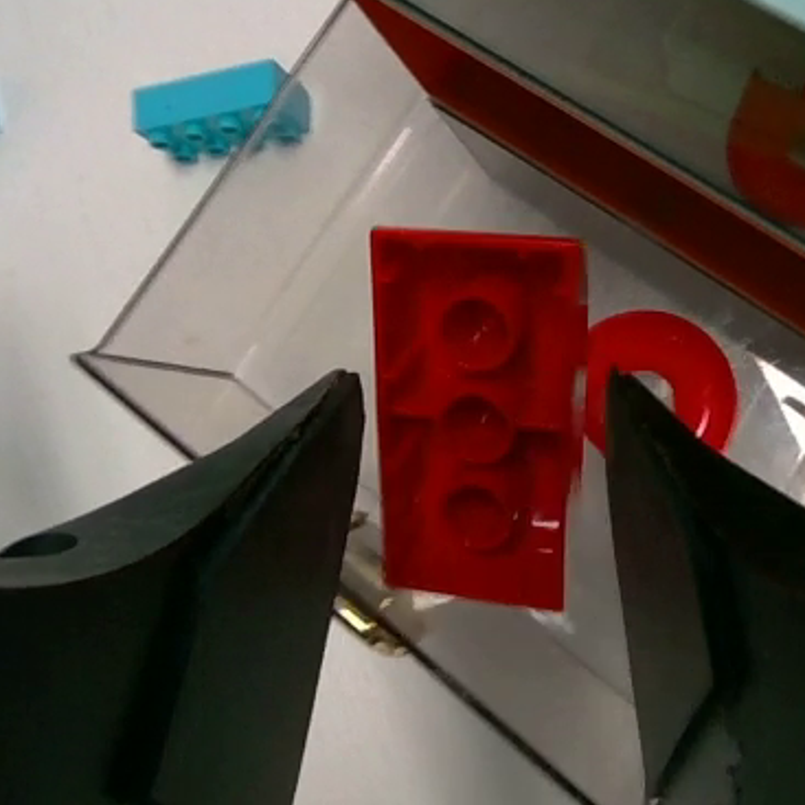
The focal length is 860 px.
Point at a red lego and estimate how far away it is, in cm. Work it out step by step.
Position in the image: (481, 314)
Opposite edges: (469, 597), (480, 235)
Size in pixels = √((480 − 469)² + (597 − 235)²) = 362 px
Physical size ≈ 5.9 cm
Distance from the camera = focal length × physical size / size in pixels = 860 × 5.9 / 362 = 14.0 cm
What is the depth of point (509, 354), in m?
0.134
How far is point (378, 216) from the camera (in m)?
0.353
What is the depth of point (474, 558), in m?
0.140
